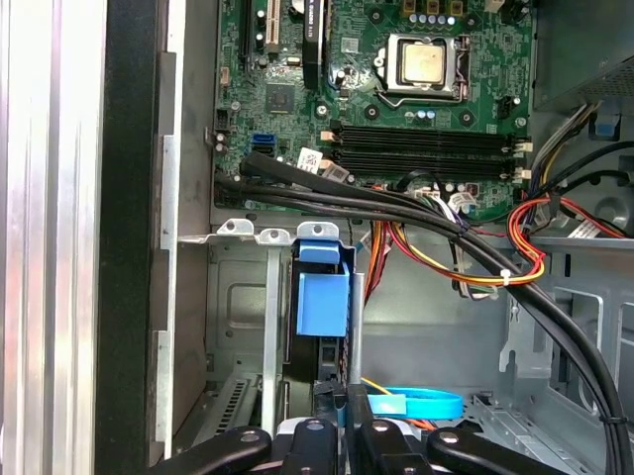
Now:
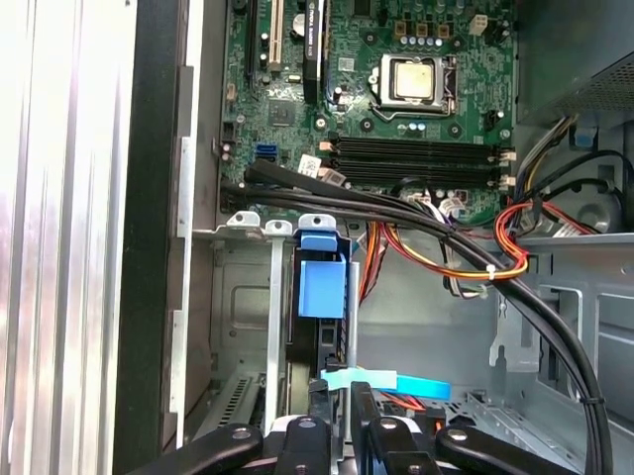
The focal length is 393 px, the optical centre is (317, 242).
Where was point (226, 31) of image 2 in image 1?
[219, 7]
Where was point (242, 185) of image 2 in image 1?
[237, 178]
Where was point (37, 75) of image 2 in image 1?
[14, 56]
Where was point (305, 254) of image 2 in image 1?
[304, 265]
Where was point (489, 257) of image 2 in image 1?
[503, 260]
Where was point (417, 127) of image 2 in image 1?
[426, 114]
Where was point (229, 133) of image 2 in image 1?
[223, 121]
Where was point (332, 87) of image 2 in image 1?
[334, 70]
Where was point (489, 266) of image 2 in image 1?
[504, 271]
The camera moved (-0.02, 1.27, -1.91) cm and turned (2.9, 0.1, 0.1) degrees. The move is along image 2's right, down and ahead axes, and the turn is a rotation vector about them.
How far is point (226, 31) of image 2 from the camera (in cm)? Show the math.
In image 1: (219, 7)
Lens distortion: small
Without the rotation = (219, 7) rotated by (-2.9, -0.1, -0.1) degrees = (221, 33)
Disparity in x = 221 - 226 = -5 px, too small to triangulate
Depth ~ 32.8 cm
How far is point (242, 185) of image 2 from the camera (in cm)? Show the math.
In image 1: (237, 178)
Lens distortion: small
Without the rotation = (237, 178) rotated by (-2.9, -0.1, -0.1) degrees = (237, 198)
Disparity in y = 198 - 185 = 13 px
Pixels from centre = 198 - 242 = -44 px
Depth = (focal length * move down - pixels from centre * move ahead) / disparity = (393 * 1.27 - (-44) * (-1.91)) / 13 = (499.11 - 84.04) / 13 = 415.07 / 13 = 31.9 cm
